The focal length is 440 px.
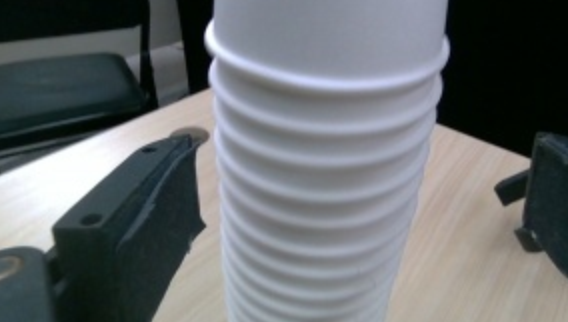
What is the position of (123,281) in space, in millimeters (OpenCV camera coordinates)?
(-25, 19, 71)

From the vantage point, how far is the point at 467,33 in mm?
1006

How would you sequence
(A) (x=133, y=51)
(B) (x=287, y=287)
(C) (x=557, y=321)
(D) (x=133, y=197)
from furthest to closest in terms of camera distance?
1. (A) (x=133, y=51)
2. (C) (x=557, y=321)
3. (B) (x=287, y=287)
4. (D) (x=133, y=197)

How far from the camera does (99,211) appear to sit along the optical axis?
0.071 metres

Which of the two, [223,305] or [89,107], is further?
[89,107]

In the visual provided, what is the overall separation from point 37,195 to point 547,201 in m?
0.483

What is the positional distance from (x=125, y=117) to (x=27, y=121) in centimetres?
20.8

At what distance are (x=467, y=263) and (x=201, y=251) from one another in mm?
243

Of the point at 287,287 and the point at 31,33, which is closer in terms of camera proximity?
the point at 287,287

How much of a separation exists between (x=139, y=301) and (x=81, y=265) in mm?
13

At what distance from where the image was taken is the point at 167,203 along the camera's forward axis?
3.35 inches

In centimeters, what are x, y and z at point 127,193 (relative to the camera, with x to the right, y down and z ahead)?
(-2.6, 0.5, 7.6)

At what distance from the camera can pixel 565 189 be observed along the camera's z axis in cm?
8.0

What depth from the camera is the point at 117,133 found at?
0.559 metres

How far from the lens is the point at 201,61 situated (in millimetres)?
1565

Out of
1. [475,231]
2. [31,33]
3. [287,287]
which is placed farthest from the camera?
[31,33]

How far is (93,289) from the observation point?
0.071m

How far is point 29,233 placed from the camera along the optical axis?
0.419 m

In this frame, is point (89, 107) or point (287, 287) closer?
point (287, 287)

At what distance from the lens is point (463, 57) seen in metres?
1.035

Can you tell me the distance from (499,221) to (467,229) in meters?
0.040

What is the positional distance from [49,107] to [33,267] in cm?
113.9

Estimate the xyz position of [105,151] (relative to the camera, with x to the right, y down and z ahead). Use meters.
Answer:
(-0.208, -0.013, 0.526)
